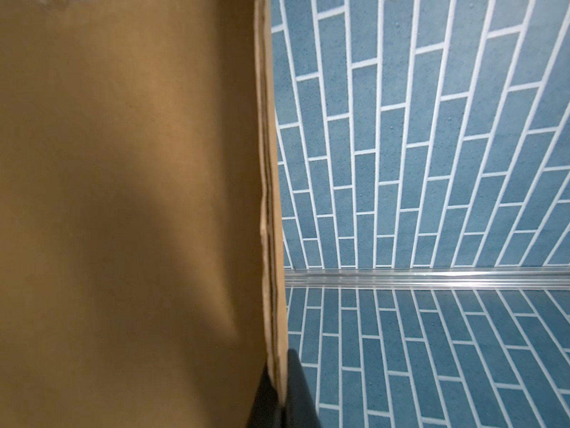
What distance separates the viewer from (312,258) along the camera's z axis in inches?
24.05

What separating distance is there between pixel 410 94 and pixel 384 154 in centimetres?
9.2

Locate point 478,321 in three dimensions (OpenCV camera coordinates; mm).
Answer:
(389, 203, 487)

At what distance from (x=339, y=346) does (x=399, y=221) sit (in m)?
0.27

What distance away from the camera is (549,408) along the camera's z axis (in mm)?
369

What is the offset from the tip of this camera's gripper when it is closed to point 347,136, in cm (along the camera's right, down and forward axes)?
(11.0, -17.7, 32.8)

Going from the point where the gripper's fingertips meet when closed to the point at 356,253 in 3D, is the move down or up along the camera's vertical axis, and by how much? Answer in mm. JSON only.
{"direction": "down", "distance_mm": 36}

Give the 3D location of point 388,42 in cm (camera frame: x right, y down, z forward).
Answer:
(14.0, -21.6, 33.9)

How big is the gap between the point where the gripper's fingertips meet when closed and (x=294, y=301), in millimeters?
536

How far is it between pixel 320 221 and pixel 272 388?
475 millimetres

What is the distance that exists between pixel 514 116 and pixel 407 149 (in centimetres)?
14.1

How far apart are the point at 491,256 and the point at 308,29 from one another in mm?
549

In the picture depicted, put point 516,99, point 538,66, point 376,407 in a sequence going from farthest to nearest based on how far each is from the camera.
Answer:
point 376,407 > point 516,99 > point 538,66

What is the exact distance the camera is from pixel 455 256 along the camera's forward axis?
535 mm

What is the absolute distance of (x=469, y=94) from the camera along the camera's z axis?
358 millimetres

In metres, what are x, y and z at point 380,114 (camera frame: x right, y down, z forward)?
(0.151, -0.146, 0.392)

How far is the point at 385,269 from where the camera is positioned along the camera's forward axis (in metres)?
0.59

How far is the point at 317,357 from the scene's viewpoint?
1.610ft

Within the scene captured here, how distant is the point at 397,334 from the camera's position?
1.629 ft

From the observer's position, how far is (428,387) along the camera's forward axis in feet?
1.37

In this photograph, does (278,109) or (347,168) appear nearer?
(278,109)

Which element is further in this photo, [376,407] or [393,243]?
[393,243]

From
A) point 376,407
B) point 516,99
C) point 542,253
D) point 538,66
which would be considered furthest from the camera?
point 542,253

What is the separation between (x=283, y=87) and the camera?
392 mm

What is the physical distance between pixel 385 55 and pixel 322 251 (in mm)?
385

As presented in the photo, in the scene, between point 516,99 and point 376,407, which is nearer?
point 516,99
